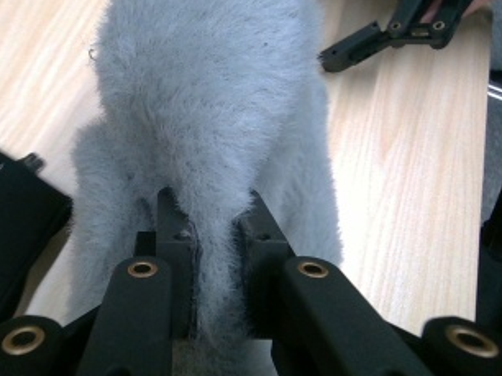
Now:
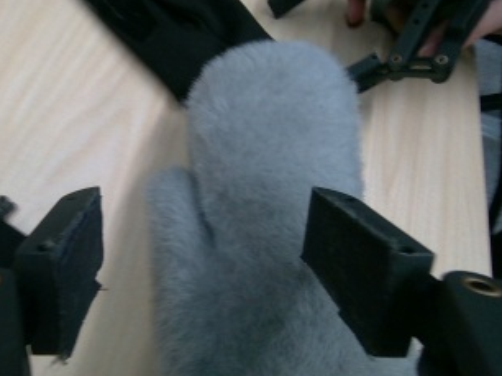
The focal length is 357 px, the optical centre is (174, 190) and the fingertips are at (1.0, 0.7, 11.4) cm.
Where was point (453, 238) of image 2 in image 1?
[446, 199]
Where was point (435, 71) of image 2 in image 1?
[432, 37]
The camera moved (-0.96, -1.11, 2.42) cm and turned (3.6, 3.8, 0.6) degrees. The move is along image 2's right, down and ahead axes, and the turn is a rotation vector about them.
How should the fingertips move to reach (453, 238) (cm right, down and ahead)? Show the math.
Match in image 1: (446, 199)
Lens distortion: small
With the camera's turn undone = (446, 199) rotated by (-3.6, -3.8, -0.6) degrees = (411, 218)
Shift in x = 411 - 453 = -42 px
Pixels from centre = 411 - 174 = 237 px
Depth = (focal length * move right - pixels from centre * move ahead) / shift = (357 * (-0.96) - 237 * 2.42) / (-42) = (-342.72 - 573.54) / (-42) = -916.26 / (-42) = 21.8 cm
Right of the camera ≈ 17.3 cm
Down from the camera ≈ 3.0 cm
From the fingertips = (right, down, depth) - fingertips = (17.3, 3.0, 21.8) - (1.0, 0.7, 11.4) = (16.3, 2.3, 10.4) cm
Is that point where the fingertips would close? no
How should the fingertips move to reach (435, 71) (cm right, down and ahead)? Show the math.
Match in image 1: (432, 37)
Lens distortion: small
With the camera's turn undone = (432, 37) rotated by (-3.6, -3.8, -0.6) degrees = (391, 66)
Shift in x = 391 - 435 = -44 px
Pixels from centre = 391 - 174 = 217 px
Depth = (focal length * move right - pixels from centre * move ahead) / shift = (357 * (-0.96) - 217 * 2.42) / (-44) = (-342.72 - 525.14) / (-44) = -867.86 / (-44) = 19.7 cm
Right of the camera ≈ 14.6 cm
Down from the camera ≈ -6.7 cm
From the fingertips = (right, down, depth) - fingertips = (14.6, -6.7, 19.7) - (1.0, 0.7, 11.4) = (13.6, -7.4, 8.3) cm
Is that point where the fingertips would close? no
